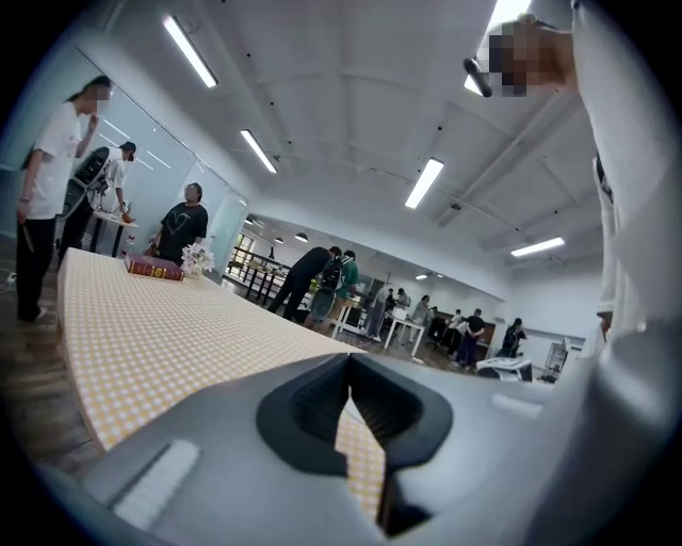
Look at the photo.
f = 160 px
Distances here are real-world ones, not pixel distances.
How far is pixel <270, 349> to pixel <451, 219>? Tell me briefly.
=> Going straight from pixel <270, 349> to pixel <451, 219> covers 4.36 m.
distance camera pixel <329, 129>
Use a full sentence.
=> Relative to the camera, pixel <329, 129> sits at a depth of 2.51 m.
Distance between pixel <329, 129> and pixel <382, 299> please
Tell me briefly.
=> The 3D distance between pixel <329, 129> and pixel <382, 299> comes to 3.65 m.
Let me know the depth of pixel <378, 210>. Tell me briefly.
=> Along the camera's viewing axis, pixel <378, 210> is 3.92 m out.
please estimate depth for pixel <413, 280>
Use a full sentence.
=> In this image, the depth of pixel <413, 280> is roughly 4.88 m.
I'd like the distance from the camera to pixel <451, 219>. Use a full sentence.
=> As far as I can tell, pixel <451, 219> is 3.38 m from the camera.
